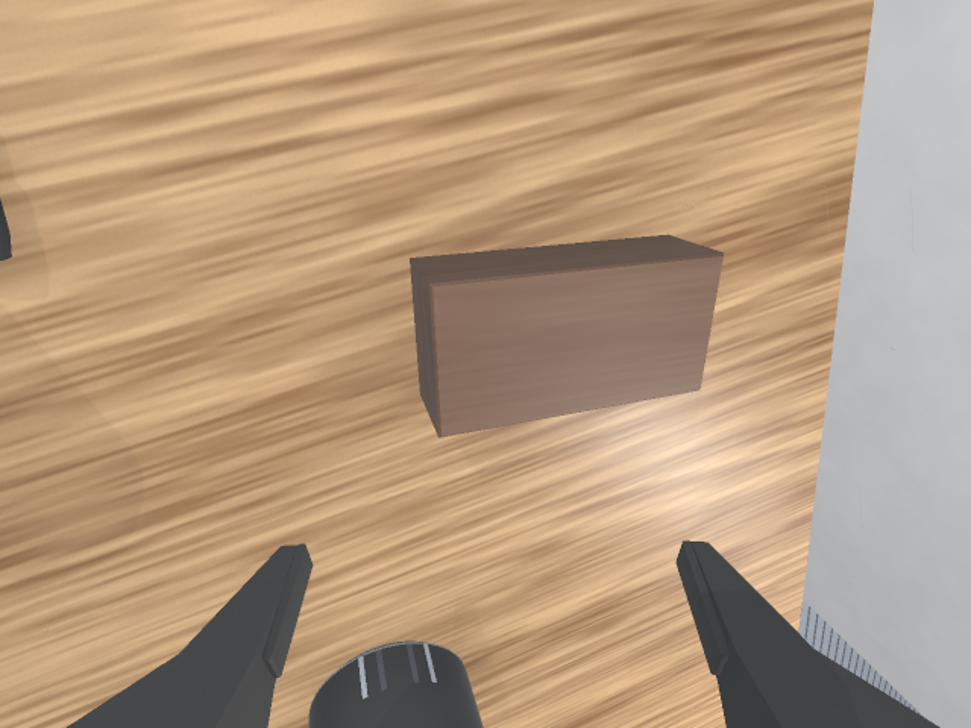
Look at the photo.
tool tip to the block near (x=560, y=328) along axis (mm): 72
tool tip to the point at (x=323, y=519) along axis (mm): 62
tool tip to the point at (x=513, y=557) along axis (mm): 76
